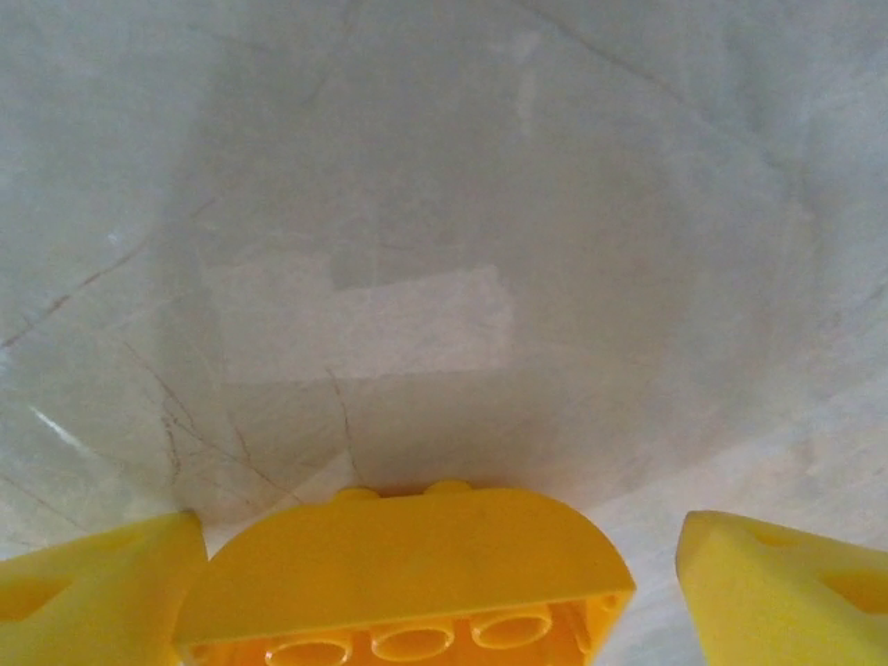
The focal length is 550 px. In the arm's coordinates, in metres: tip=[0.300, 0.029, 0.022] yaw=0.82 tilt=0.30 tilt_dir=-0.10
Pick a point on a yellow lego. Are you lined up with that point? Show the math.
Yellow lego: at (454, 575)
Going straight down, the gripper lands at: (440, 540)
Error right in the image ~ 0.000 m
Error up in the image ~ 0.009 m (measured parallel to the ground, though from here the point appears below the landing spot)
Image right, in the arm's axes = (cos(yaw), sin(yaw)) = (cos(0.82), sin(0.82)) = (0.682, 0.731)
Image up, in the arm's axes = (-sin(yaw), cos(yaw)) = (-0.731, 0.682)
Move = error right * image right + error up * image up = 0.000 * (0.682, 0.731) + 0.009 * (-0.731, 0.682) = (-0.007, 0.006) m
Goal = tip + move = (0.300, 0.029) + (-0.007, 0.006) = (0.293, 0.035) m
Distance to move = sqrt((-0.007)**2 + 0.006**2) = 0.009 m
Lined up (within 0.02 m)? 0.009 < 0.02, so yes
